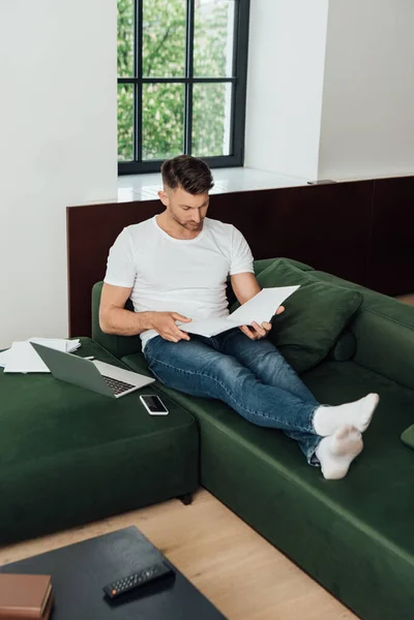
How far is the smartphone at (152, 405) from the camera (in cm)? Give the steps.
Edge pixels: (139, 395), (168, 414)
Real span across the view ≈ 11.6 cm
Apparent span = √((168 - 139)² + (414 - 395)²) = 35 px
Focal length ≈ 840 px
Distance = focal length × real span / apparent span = 840 × 11.6 / 35 = 278.4 cm
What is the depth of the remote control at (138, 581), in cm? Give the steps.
Edge pixels: (103, 596), (169, 566)
Real span across the view ≈ 16.5 cm
Apparent span = √((169 - 103)² + (596 - 566)²) = 72 px
Distance = focal length × real span / apparent span = 840 × 16.5 / 72 = 192.5 cm
